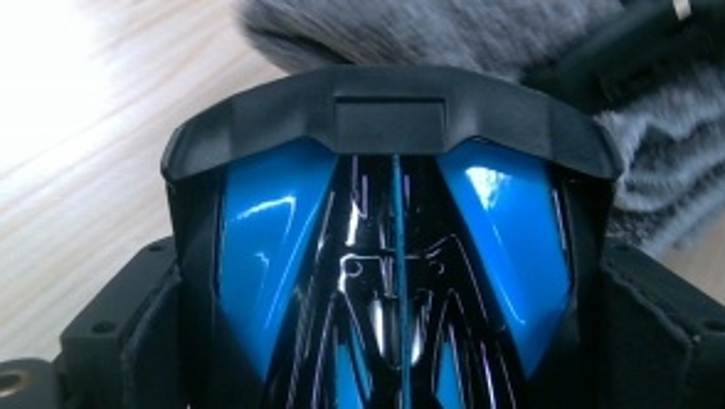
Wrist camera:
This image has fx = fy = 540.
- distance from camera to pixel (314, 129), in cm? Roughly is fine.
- 8 centimetres, roughly.
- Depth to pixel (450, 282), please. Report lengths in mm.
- Somewhere near 77 millimetres.
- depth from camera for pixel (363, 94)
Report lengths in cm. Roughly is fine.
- The depth is 8 centimetres.
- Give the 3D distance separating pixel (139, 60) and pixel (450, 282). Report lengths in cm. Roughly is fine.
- Approximately 22 centimetres.
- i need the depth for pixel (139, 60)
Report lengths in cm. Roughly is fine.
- Maybe 25 centimetres.
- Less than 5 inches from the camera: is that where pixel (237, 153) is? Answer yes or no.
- Yes.
